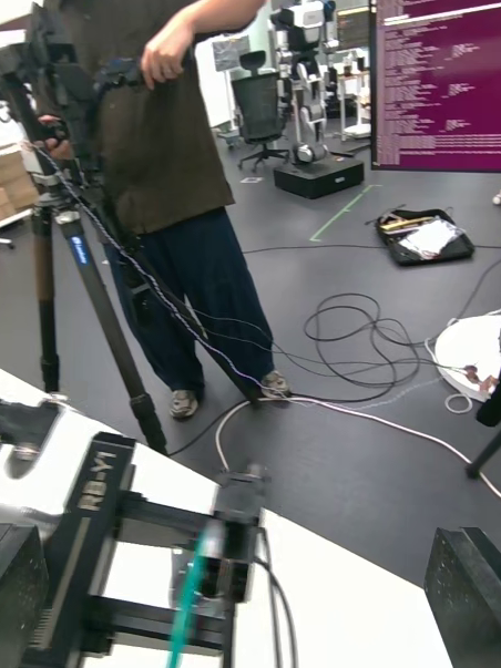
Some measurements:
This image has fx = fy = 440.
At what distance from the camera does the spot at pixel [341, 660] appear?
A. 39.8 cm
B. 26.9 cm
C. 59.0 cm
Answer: A. 39.8 cm
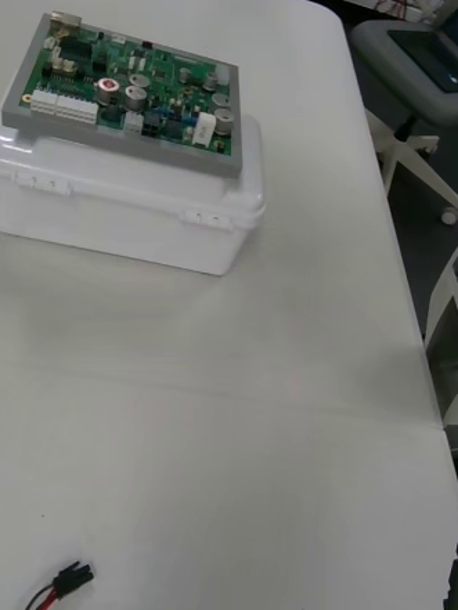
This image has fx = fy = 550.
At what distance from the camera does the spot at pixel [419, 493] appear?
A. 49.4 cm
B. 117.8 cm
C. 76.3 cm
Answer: A. 49.4 cm
